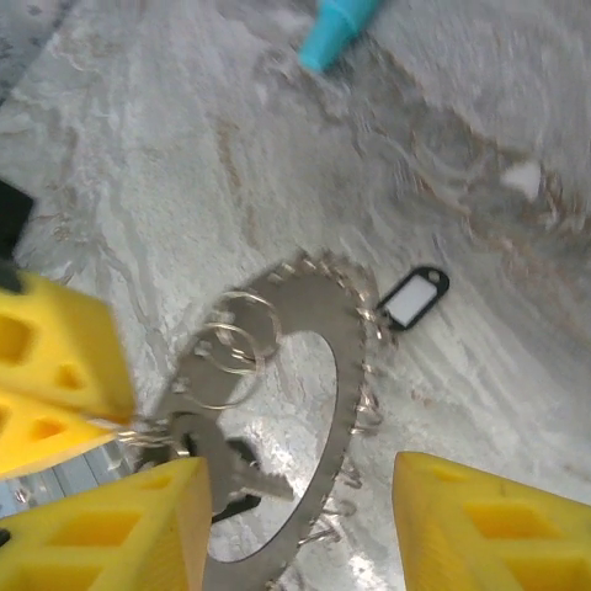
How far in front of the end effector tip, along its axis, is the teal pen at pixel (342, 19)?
Roughly 28.7cm
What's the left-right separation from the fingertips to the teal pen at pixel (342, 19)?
Right by 3.0cm
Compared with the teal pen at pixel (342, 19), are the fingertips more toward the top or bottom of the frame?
Bottom
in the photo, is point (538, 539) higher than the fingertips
No
